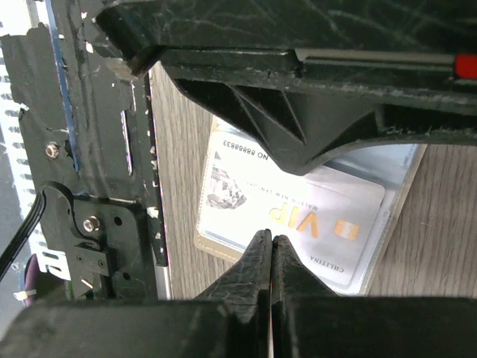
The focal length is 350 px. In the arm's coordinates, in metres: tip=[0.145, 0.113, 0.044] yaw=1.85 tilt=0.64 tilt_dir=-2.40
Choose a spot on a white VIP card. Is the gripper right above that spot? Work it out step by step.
White VIP card: pixel (317, 207)
Spot straight below the gripper: (291, 217)
Error right in the picture ≈ 0.013 m
Error up in the picture ≈ 0.008 m
Picture right, in the arm's axes = (cos(yaw), sin(yaw)) = (cos(1.85), sin(1.85)) = (-0.276, 0.961)
Picture up, in the arm's axes = (-sin(yaw), cos(yaw)) = (-0.961, -0.276)
Move = error right × picture right + error up × picture up = 0.013 × (-0.276, 0.961) + 0.008 × (-0.961, -0.276) = (-0.011, 0.010) m
New position = tip + move = (0.145, 0.113) + (-0.011, 0.010) = (0.134, 0.123) m
Distance to move = √((-0.011)² + 0.010²) = 0.015 m
Lined up (within 0.02 m)? 0.015 < 0.02, so yes
